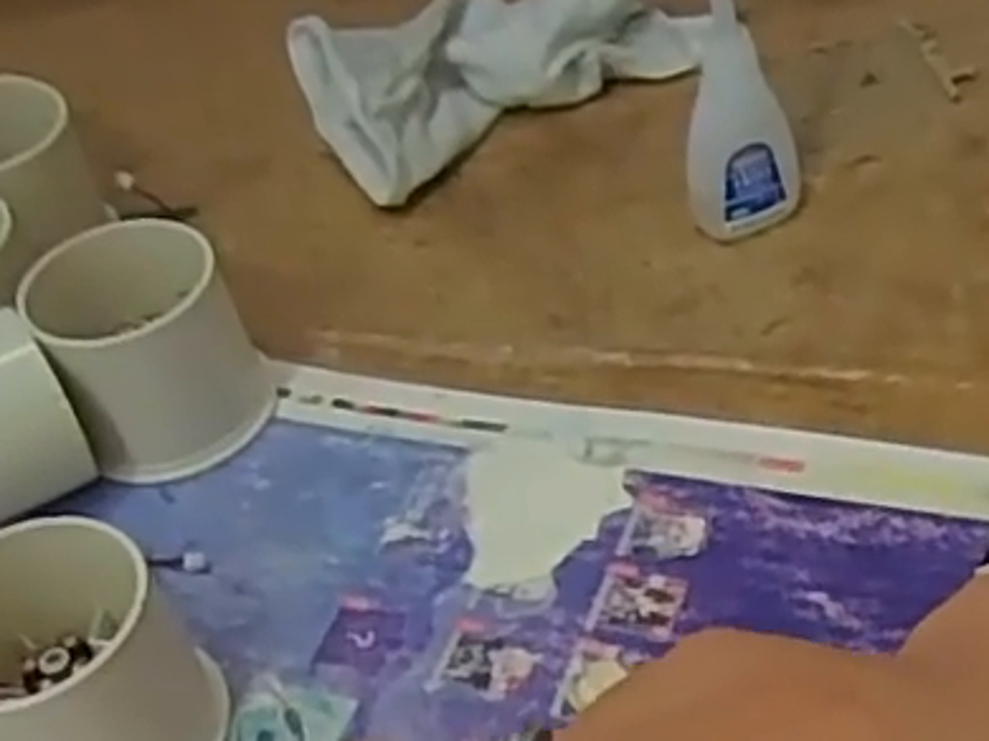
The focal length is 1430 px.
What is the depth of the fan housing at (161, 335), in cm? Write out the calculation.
Opposite edges: (91, 228), (211, 468)
Physical size ≈ 7.4 cm
Size in pixels = √((211 − 91)² + (468 − 228)²) = 268 px
Depth = focal length × physical size / size in pixels = 1430 × 7.4 / 268 = 39.5 cm
